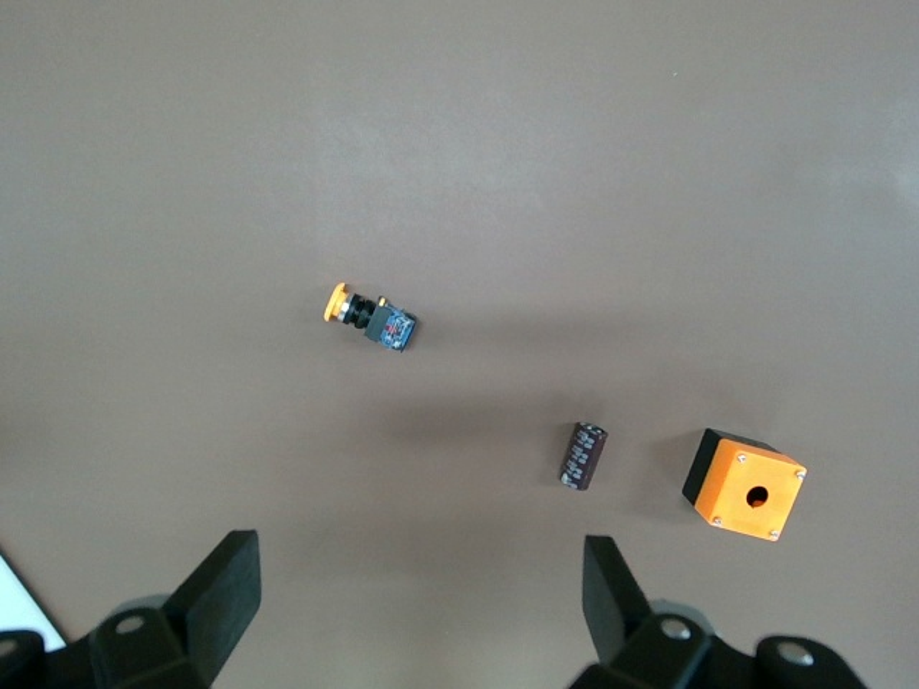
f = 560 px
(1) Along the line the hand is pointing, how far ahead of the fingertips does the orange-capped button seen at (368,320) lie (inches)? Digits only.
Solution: 13.9
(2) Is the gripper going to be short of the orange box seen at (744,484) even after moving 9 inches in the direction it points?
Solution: yes
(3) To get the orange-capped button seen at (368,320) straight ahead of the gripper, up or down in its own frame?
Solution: up
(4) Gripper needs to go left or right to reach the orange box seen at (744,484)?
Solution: right
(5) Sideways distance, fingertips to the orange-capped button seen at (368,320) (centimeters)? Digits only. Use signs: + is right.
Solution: -7.3
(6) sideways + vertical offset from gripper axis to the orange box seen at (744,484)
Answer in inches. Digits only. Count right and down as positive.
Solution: (10.8, 4.2)
